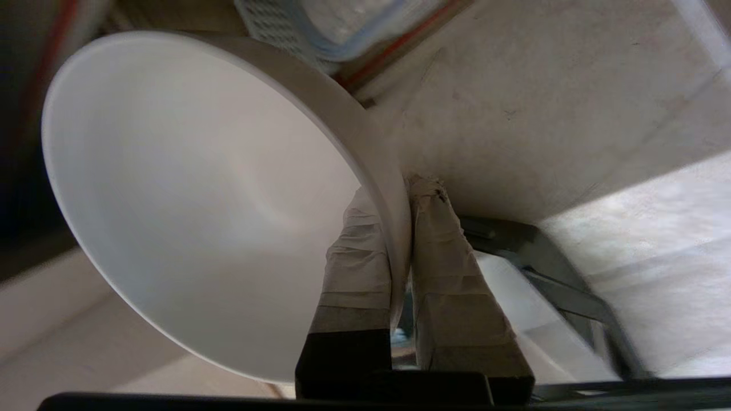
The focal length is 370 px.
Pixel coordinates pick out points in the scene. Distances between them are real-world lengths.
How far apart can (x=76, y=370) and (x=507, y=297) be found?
96.2 cm

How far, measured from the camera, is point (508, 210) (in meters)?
0.663

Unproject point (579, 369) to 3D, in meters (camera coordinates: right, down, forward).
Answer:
(0.270, 0.208, 0.465)

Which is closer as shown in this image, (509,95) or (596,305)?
(596,305)

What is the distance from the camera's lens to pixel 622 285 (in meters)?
0.635

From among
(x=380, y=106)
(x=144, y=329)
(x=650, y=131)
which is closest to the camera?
(x=650, y=131)

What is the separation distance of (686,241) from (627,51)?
31.1cm

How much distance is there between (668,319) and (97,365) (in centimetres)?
120.5

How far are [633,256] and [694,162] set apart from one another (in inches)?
6.71

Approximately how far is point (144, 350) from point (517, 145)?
1.021m

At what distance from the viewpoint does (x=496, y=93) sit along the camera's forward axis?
59.6 cm

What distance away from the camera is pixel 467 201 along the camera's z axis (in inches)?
27.06

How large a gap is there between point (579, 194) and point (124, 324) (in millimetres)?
1087

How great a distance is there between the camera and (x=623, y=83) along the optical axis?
0.525m

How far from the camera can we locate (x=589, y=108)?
55.4 cm

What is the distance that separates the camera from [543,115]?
0.582 metres

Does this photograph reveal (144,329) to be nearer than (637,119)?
No

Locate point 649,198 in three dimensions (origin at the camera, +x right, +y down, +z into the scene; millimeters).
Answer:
(438, -13, 567)

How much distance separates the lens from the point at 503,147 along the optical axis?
0.625 m

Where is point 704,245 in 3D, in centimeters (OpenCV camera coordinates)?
(51.9, 5.9, 56.1)

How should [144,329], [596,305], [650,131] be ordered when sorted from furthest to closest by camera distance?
[144,329] > [650,131] > [596,305]

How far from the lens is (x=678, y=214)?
1.832 ft

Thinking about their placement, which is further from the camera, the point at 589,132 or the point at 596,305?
the point at 589,132
